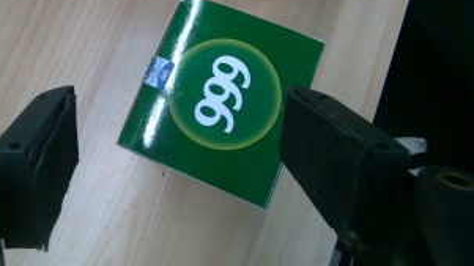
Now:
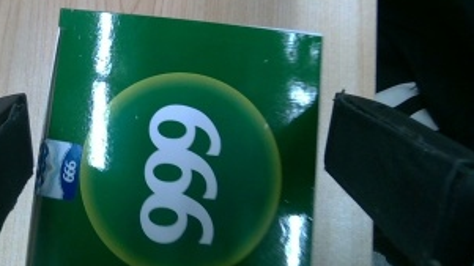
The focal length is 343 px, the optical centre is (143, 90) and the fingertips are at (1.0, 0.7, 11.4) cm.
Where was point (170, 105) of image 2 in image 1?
[228, 55]
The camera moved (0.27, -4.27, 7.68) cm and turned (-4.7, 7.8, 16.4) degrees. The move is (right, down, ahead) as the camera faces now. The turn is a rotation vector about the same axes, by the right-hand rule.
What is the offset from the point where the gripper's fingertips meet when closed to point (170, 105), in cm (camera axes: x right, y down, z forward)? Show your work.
Same point in image 1: (228, 55)
Lens distortion: small
Corrected for the turn = (228, 55) rotated by (4.7, -7.8, -16.4) degrees = (164, 12)
Parallax in y = 12 - 105 = -93 px
Pixels from centre = 12 - 90 = -78 px
Depth = (focal length * move down - pixels from centre * move ahead) / parallax = (343 * (-4.27) - (-78) * 7.68) / (-93) = (-1464.61 - (-599.04)) / (-93) = -865.57 / (-93) = 9.3 cm
Right of the camera = (x - centre x) * depth / focal length = (170 - 143) * 9.3 / 343 = 0.7 cm
Down from the camera = (y - centre y) * depth / focal length = (105 - 90) * 9.3 / 343 = 0.4 cm
Offset = (right, down, depth) - fingertips = (0.7, 0.4, 9.3) - (1.0, 0.7, 11.4) = (-0.3, -0.3, -2.1) cm
Would closing now pinch that exact spot? yes
